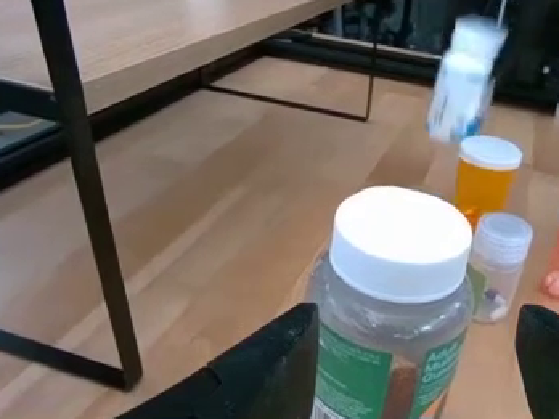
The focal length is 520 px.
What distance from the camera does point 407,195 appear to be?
0.639ft

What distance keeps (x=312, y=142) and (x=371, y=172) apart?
7.5 centimetres

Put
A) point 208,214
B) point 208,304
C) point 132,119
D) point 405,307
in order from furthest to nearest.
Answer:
point 132,119 > point 208,214 > point 208,304 > point 405,307

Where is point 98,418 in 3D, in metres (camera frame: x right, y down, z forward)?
(-0.080, 0.094, 0.244)

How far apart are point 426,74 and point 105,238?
0.554 metres

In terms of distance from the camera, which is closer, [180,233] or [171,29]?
[171,29]

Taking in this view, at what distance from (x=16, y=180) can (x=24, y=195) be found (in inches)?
0.93

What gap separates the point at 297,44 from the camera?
2.336 feet

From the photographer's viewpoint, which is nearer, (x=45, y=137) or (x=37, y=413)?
(x=37, y=413)

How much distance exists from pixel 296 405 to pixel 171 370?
19.0 centimetres

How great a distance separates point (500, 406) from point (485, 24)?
0.257m

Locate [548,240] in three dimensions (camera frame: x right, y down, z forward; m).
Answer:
(0.204, 0.022, 0.367)

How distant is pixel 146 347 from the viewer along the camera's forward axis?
0.280 metres

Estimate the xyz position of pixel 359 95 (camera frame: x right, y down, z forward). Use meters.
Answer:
(0.094, -0.133, 0.611)

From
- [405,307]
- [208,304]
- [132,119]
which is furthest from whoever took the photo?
[132,119]

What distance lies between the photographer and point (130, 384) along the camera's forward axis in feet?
0.838

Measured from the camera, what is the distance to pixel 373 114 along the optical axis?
1.855ft

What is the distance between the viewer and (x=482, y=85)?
360mm

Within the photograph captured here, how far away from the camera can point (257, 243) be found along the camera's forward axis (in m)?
0.360

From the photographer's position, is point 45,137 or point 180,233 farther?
point 45,137

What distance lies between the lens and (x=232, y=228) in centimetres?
37.5

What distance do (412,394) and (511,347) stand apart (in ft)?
0.402

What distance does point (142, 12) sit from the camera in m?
0.290
